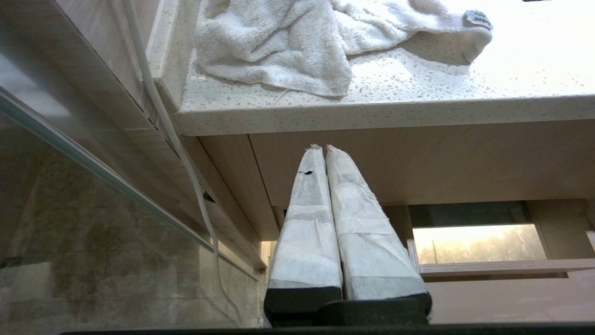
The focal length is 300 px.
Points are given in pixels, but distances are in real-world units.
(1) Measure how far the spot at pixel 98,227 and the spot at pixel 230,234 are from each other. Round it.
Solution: approximately 66 cm
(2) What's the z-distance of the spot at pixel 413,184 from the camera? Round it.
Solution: approximately 50 cm
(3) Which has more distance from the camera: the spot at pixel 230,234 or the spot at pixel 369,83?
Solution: the spot at pixel 230,234
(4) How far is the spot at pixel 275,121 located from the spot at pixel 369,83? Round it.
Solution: approximately 9 cm
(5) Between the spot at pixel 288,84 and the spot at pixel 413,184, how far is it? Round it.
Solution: approximately 33 cm
